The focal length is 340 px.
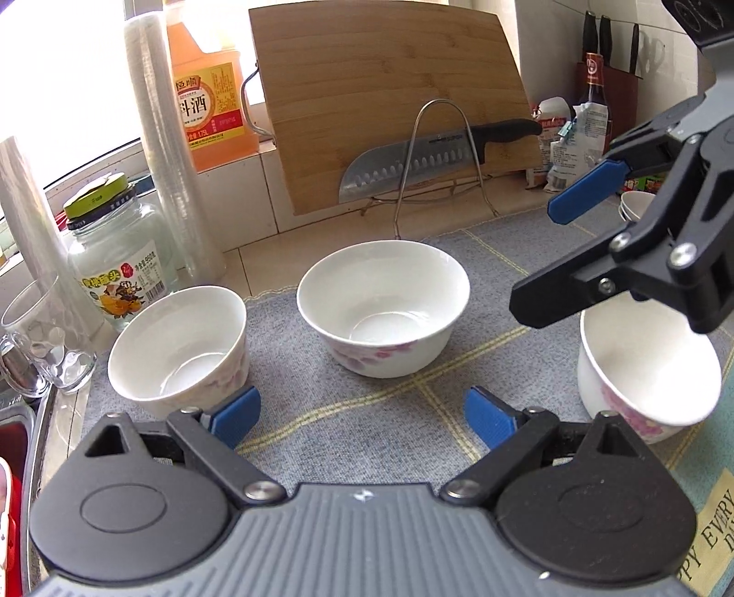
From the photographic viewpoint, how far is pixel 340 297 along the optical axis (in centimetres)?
25.1

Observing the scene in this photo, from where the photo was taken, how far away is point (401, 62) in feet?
1.027

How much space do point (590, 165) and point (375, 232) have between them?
37.3cm

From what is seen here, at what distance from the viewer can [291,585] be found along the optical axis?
0.113 ft

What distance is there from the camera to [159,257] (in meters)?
0.290

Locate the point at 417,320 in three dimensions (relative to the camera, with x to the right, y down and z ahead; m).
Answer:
(0.040, 0.008, 0.254)

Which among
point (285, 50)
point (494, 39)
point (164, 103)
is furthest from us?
point (494, 39)

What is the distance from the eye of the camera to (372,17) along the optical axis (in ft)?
0.946

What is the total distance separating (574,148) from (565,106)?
9.3 cm

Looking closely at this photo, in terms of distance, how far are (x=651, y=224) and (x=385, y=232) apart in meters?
0.331

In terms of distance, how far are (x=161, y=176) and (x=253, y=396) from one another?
0.263 metres

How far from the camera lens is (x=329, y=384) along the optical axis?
219 mm

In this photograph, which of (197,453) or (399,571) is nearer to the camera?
(399,571)

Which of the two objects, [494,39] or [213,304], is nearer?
[213,304]

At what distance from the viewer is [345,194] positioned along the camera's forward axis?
0.326 metres

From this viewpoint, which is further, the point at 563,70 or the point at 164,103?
the point at 563,70

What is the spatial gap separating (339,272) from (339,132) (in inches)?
6.34

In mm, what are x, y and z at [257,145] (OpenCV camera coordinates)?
(-127, -196, 363)

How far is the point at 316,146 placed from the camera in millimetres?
308

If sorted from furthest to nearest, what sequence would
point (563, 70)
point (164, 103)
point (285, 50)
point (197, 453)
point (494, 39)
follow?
point (563, 70) > point (494, 39) > point (285, 50) > point (164, 103) > point (197, 453)

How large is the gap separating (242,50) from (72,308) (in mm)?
337

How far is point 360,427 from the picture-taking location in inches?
7.59

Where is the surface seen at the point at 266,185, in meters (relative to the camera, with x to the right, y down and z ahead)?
(-0.116, -0.148, 0.379)
